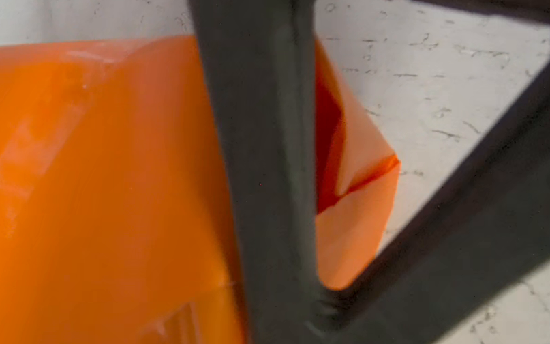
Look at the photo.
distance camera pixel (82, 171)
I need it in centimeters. 10.4 cm
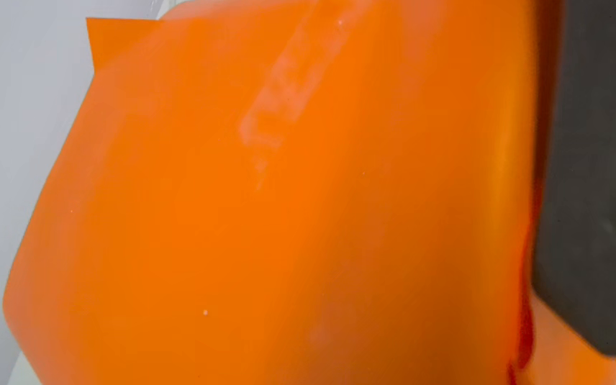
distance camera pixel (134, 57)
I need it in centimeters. 19.2 cm
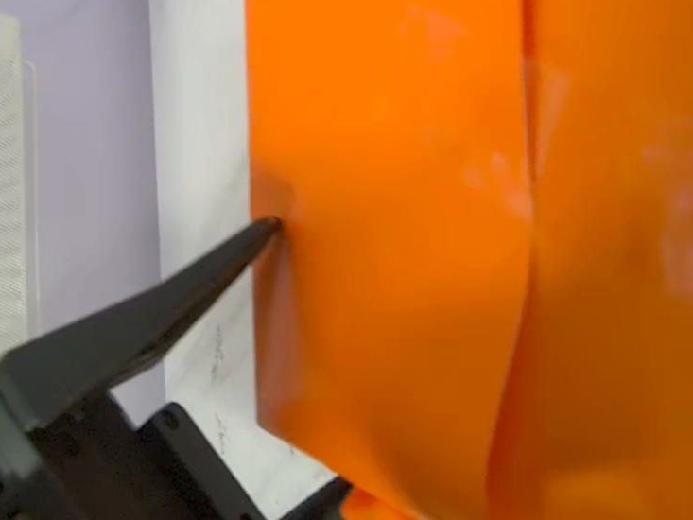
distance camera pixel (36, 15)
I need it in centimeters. 60.7 cm
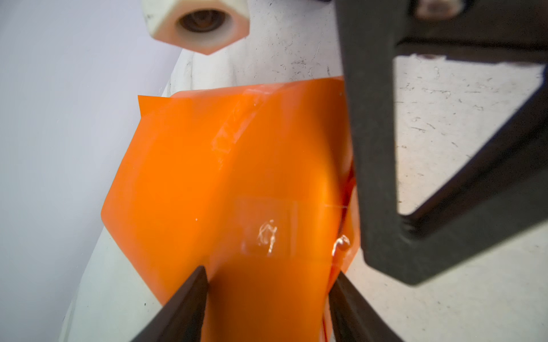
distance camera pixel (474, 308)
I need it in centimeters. 10.0 cm
